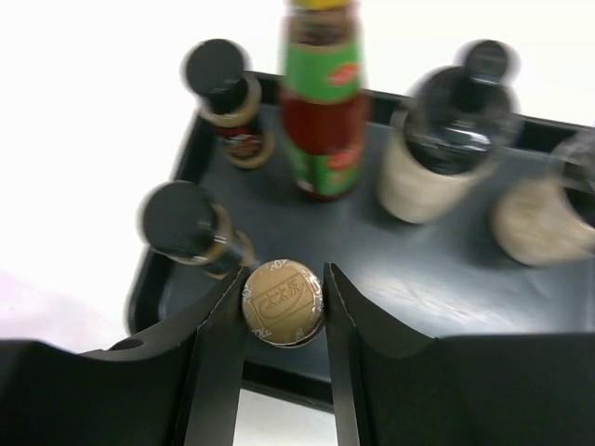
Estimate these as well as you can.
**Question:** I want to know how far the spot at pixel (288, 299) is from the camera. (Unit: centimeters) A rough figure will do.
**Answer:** Around 12 cm

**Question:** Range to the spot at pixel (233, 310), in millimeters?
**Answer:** Around 109 mm

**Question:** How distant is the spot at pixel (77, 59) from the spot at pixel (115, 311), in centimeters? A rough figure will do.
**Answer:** Around 25 cm

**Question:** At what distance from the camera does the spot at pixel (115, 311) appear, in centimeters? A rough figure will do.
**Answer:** Around 28 cm

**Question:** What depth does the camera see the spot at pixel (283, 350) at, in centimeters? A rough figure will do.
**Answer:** Around 27 cm

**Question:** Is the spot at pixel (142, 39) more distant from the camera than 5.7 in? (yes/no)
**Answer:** Yes

